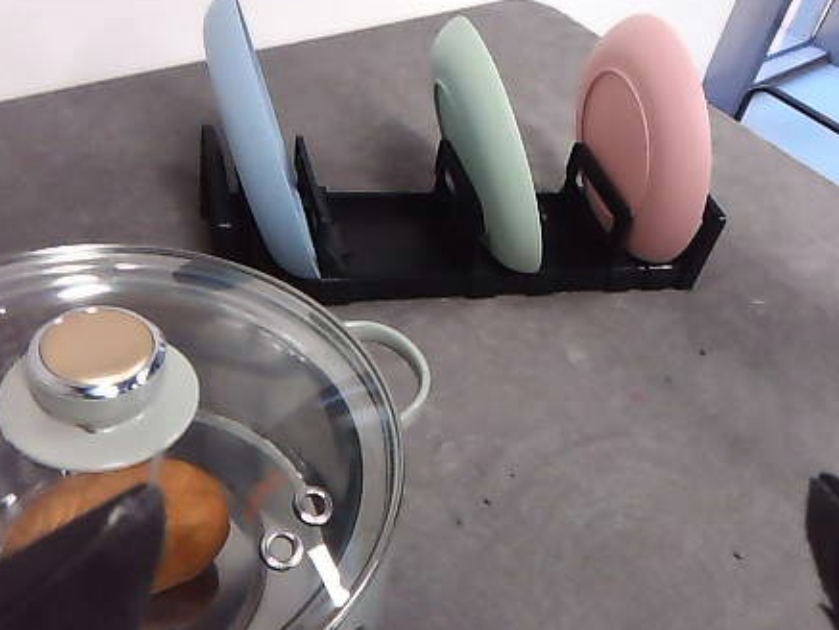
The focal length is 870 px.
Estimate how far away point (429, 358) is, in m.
0.633
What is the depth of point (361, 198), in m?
0.732
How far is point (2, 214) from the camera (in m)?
0.642
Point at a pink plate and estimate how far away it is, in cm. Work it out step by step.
Pixel: (646, 125)
Endpoints: (607, 36), (695, 232)
Span in pixels = sqrt((695 - 607)^2 + (232 - 36)^2) = 215 px
Actual span: about 16.9 cm
Depth = focal length * actual span / span in pixels = 870 * 16.9 / 215 = 68.4 cm
